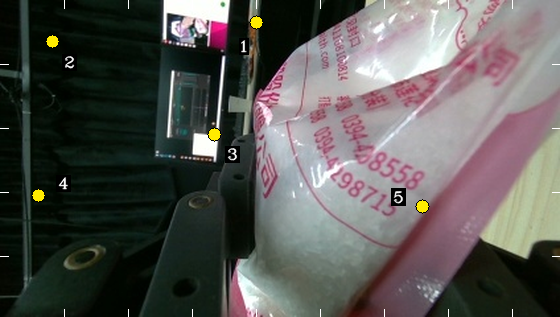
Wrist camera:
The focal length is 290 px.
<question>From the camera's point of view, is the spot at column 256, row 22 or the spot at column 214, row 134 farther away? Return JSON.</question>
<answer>{"estimate": "spot at column 214, row 134"}</answer>
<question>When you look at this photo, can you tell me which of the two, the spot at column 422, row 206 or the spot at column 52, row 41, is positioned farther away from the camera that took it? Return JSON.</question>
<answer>{"estimate": "spot at column 52, row 41"}</answer>
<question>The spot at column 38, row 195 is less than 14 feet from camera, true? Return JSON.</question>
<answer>{"estimate": true}</answer>
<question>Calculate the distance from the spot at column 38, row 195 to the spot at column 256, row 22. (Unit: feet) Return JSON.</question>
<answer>{"estimate_ft": 6}</answer>
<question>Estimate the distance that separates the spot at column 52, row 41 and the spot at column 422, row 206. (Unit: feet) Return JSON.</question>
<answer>{"estimate_ft": 8}</answer>
